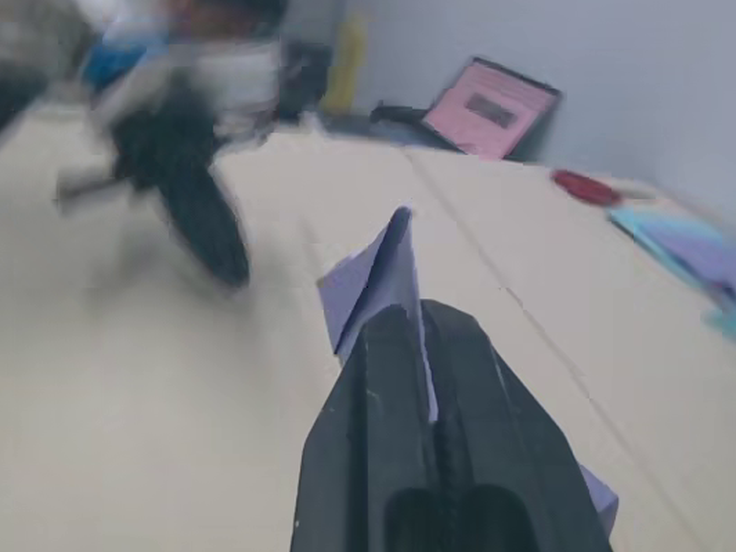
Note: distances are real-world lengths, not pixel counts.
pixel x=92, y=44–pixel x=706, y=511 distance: 37.7 cm
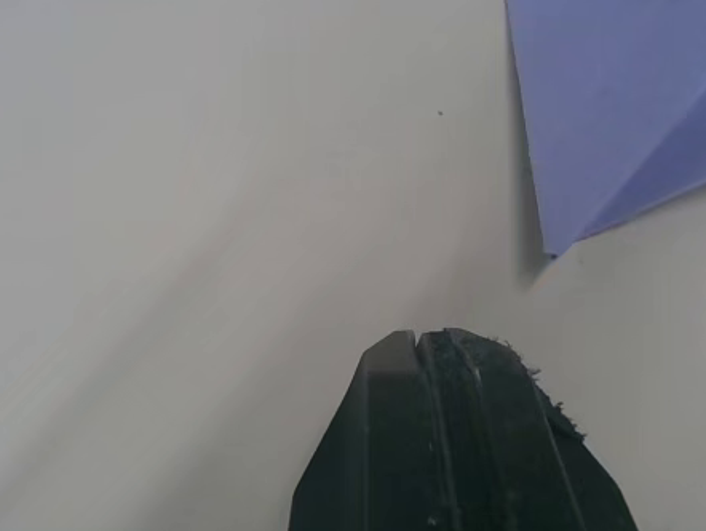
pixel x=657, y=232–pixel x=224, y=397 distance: 10.6 cm
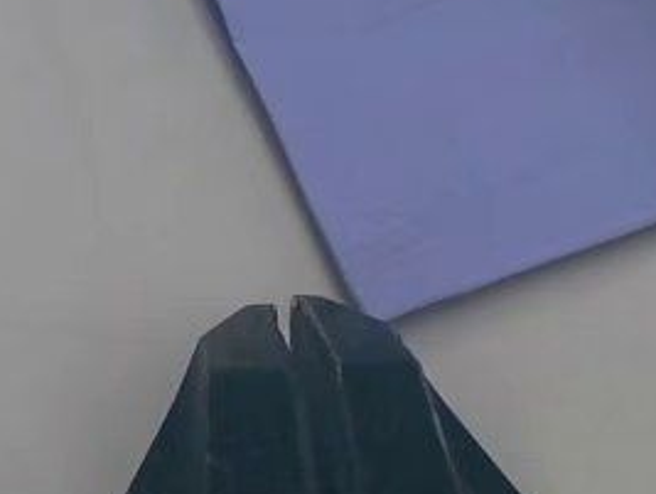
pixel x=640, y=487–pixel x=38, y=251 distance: 7.0 cm
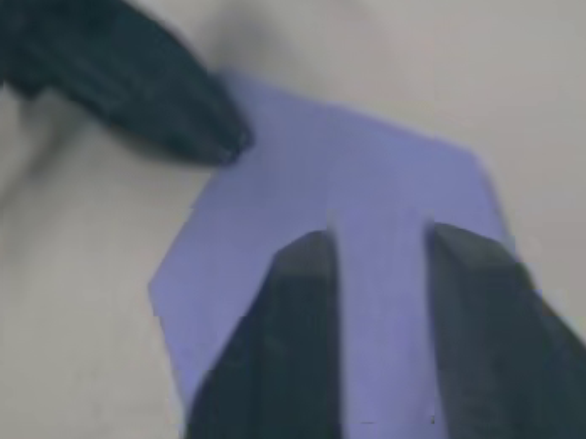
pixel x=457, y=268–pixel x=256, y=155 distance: 11.3 cm
